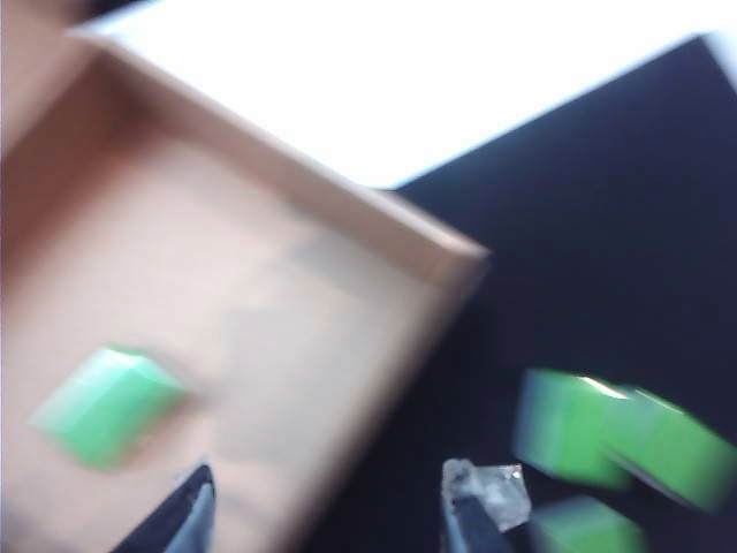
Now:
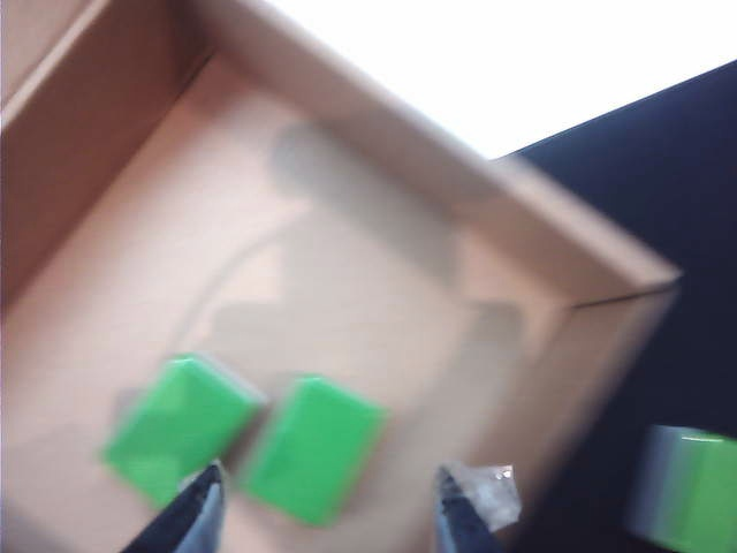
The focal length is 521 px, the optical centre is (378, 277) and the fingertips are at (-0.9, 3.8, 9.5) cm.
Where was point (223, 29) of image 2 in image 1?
[148, 101]
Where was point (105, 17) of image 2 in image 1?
[59, 97]
